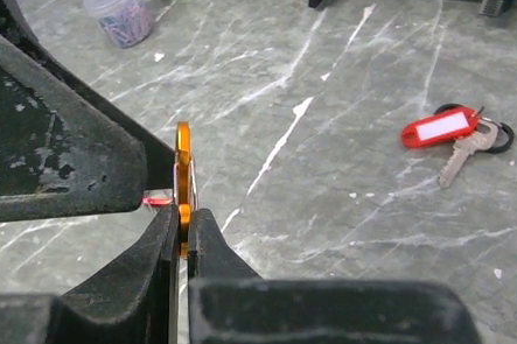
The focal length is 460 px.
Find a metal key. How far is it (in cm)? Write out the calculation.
Location: (479, 141)
Opposite edges: (440, 173), (494, 124)
Span in pixels = √((494 − 440)² + (173 − 124)²) = 73 px
True span ≈ 4.7 cm
Distance = focal length × true span ÷ span in pixels = 460 × 4.7 ÷ 73 = 29.6 cm
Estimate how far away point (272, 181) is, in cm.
33.8
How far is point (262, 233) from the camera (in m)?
0.316
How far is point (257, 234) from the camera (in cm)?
31.6
